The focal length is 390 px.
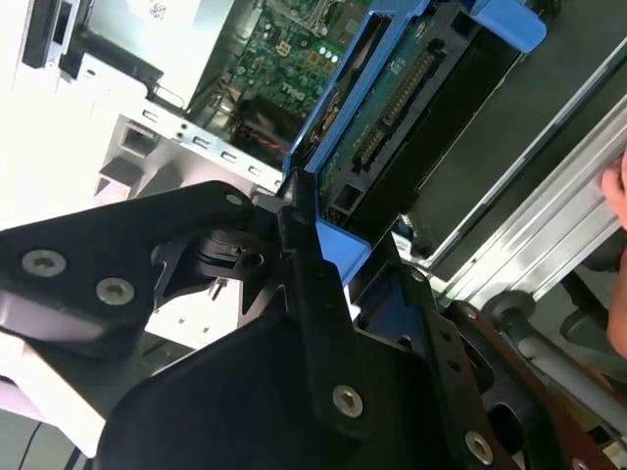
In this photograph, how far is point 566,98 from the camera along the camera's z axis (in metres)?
0.280

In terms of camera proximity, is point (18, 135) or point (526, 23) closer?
point (526, 23)

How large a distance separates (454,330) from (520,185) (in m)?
0.246

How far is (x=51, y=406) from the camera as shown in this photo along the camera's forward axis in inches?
2.48

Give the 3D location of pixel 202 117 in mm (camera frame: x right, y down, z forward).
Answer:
(-91, -97, 324)

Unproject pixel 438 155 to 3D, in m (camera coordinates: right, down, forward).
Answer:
(0.040, -0.025, 0.124)

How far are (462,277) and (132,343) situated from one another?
1.854 ft

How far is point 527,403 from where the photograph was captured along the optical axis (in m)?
0.093

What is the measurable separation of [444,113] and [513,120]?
266 mm

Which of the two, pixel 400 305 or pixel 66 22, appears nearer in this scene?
pixel 400 305

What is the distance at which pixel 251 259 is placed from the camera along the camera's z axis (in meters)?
0.108

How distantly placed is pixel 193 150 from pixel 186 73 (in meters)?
0.052

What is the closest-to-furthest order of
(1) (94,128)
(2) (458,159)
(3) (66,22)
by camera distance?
1. (3) (66,22)
2. (2) (458,159)
3. (1) (94,128)

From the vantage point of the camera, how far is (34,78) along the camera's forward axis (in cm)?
41.5

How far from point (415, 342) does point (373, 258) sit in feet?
0.157

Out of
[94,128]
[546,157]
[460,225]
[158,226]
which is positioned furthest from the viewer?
[94,128]

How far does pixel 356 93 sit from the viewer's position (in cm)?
14.2

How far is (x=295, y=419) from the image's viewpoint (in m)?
0.063

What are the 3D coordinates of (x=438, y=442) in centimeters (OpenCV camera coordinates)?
(2.2, 3.7, 6.8)

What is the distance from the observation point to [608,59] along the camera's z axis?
26.2cm

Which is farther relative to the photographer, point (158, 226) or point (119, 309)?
point (158, 226)

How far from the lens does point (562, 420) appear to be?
0.288 ft
